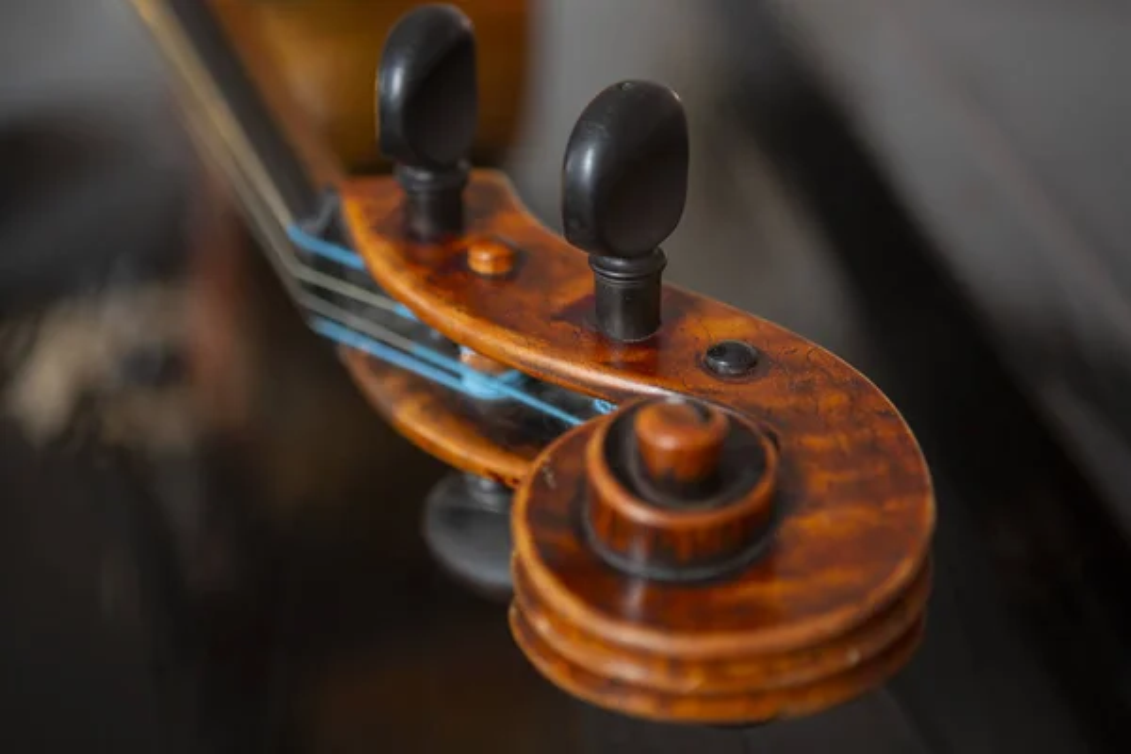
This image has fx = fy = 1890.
How far does the black tuning peg at (626,198) lie from the point of view of this shot (inches)? Just the number. -> 10.9
How far does the point at (1052,236) lie from the point of view of this shot (inches)? Just the number. -> 14.1
How far does the point at (672,600) lie from the point of view of this shot (inches)? Just the number. -> 9.8
How far does the point at (257,492) lie from the point of view of this shot (inches)? Just the number. -> 15.5
How far does the point at (943,409) lie from the point of view of this shot (inches)? Just the number. -> 14.5
Distance of the point at (672,600) relative to the black tuning peg at (626,198) (inches)? Just the number. -> 2.4
What distance is there between the point at (257,492) and the point at (1052,236) (inches)? Just the number. -> 6.6
